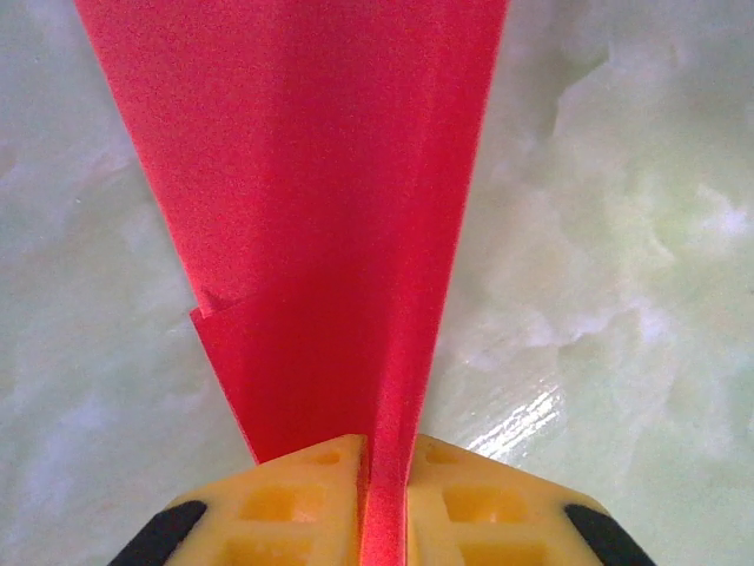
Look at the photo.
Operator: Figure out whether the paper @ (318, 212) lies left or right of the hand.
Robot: Left.
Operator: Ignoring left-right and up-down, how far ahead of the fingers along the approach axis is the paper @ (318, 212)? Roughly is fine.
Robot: Approximately 2 cm.
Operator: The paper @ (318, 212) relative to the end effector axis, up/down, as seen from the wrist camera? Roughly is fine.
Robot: Up by 4 cm.
